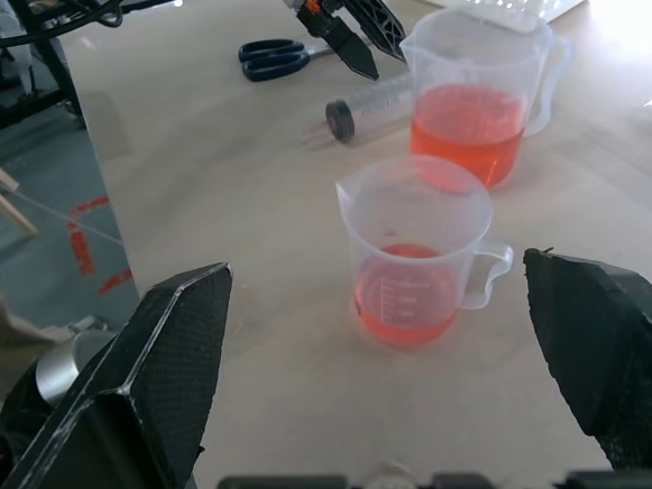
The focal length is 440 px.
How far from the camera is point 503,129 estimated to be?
299 millimetres

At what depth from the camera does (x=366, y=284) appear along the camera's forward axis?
237 millimetres

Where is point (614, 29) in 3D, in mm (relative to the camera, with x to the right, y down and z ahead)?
(304, -227, 461)

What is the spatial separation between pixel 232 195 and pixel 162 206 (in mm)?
59

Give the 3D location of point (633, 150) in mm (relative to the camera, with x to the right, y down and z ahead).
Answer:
(244, -75, 346)

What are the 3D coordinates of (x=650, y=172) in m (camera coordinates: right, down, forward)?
(0.246, -0.055, 0.330)

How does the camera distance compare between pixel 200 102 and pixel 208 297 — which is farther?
pixel 200 102

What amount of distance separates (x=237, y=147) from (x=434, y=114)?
0.590 feet

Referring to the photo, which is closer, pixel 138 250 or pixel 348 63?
pixel 138 250

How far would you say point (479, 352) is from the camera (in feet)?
0.818

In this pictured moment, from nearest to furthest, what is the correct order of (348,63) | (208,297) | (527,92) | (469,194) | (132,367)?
(132,367) → (208,297) → (469,194) → (527,92) → (348,63)

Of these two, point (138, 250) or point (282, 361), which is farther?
point (138, 250)

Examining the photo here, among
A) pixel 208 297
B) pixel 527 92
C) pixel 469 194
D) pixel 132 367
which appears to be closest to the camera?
pixel 132 367

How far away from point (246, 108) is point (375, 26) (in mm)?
144

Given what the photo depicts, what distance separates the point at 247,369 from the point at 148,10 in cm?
60.0

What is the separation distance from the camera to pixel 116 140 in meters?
0.429

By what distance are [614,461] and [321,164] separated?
0.321 meters

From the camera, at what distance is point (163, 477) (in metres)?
0.065

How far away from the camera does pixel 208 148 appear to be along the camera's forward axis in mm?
402

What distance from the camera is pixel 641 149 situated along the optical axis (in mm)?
347

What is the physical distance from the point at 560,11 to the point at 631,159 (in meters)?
0.240

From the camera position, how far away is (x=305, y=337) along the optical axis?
266 mm

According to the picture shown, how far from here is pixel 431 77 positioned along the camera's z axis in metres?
0.294
